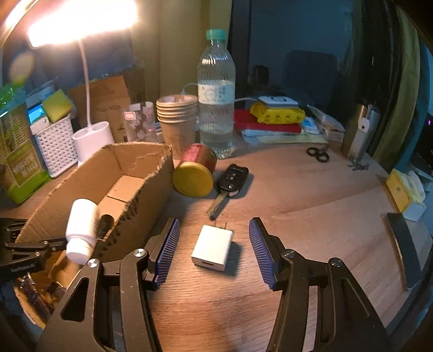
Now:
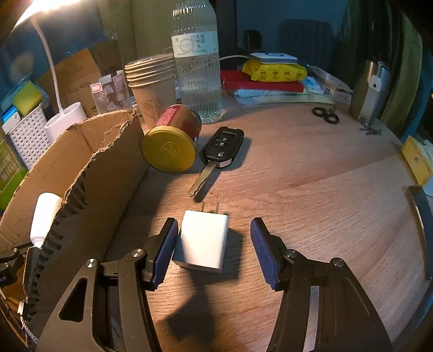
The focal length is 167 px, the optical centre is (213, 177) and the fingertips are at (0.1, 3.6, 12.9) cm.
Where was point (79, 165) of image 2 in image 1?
[109, 180]
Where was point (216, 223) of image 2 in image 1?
[224, 236]
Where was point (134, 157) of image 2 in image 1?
[165, 183]
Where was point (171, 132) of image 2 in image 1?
[197, 168]
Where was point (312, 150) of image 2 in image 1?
[301, 185]
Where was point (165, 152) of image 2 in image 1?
[189, 181]
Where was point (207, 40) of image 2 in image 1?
[227, 92]
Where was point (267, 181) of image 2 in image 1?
[264, 208]
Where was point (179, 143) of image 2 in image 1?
[201, 176]
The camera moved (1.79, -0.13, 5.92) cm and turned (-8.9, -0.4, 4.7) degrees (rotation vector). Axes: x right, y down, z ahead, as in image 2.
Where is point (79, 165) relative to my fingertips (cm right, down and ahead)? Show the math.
In image 1: (109, 180)
Lens distortion: too large to triangulate
Estimated depth ≈ 17.9 cm
Right of the camera ≈ -18.9 cm
Down from the camera ≈ -1.6 cm
From the fingertips = (right, down, depth) - fingertips = (-18.9, -1.6, 17.9) - (0.1, 3.6, 12.9) = (-19.0, -5.2, 5.0) cm
Is that point where the fingertips would close? no
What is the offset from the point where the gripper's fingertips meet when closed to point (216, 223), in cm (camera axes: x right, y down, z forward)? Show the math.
In image 1: (224, 236)
Lens distortion: too large to triangulate
Estimated depth ≈ 11.0 cm
Right of the camera = (x - centre x) × depth / focal length = (216 - 213) × 11.0 / 167 = 0.2 cm
Down from the camera = (y - centre y) × depth / focal length = (223 - 177) × 11.0 / 167 = 3.0 cm
From the fingertips = (right, down, depth) - fingertips = (0.2, 3.0, 11.0) - (0.1, 3.6, 12.9) = (0.1, -0.6, -1.9) cm
Is that point where the fingertips would close? yes
